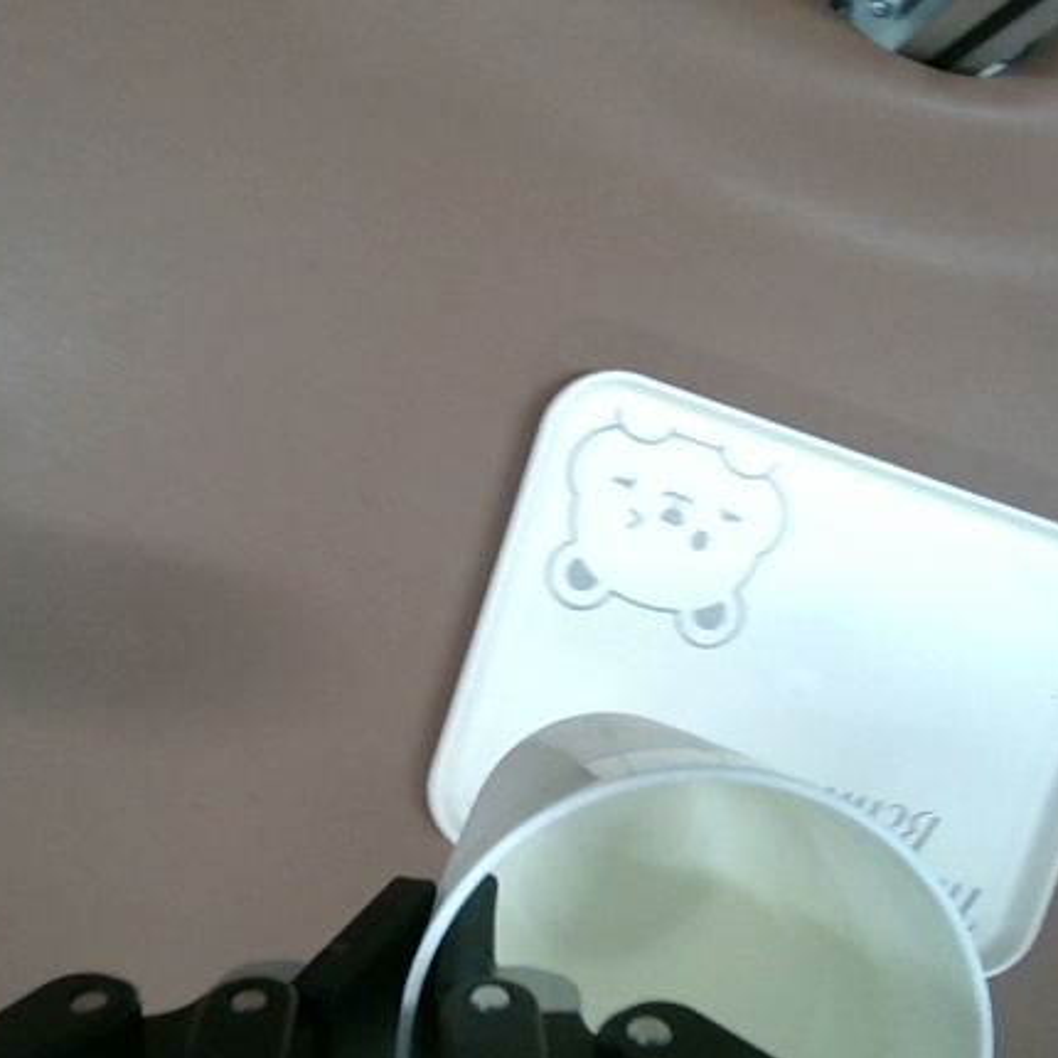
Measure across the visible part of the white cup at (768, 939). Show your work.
Real size ≈ 8.0 cm
Opposite edges: (418, 948), (967, 935)
Size in pixels = √((967 - 418)² + (948 - 935)²) = 549 px
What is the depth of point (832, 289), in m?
0.423
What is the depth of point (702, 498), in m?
0.425
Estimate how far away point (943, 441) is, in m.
0.438
